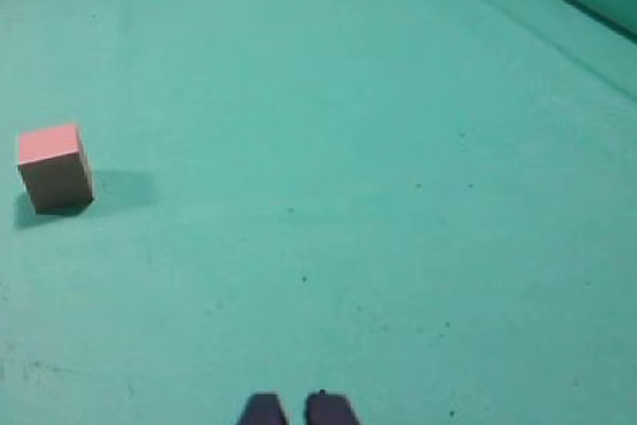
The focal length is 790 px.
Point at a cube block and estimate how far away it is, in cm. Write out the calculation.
Location: (52, 155)
Opposite edges: (45, 130), (63, 206)
Span in the image = √((63 - 45)² + (206 - 130)²) = 78 px
Real span ≈ 3.9 cm
Distance from the camera = focal length × real span / span in the image = 790 × 3.9 / 78 = 39.5 cm
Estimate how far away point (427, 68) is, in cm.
48.7
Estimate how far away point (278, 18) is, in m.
0.574
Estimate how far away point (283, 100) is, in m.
0.474
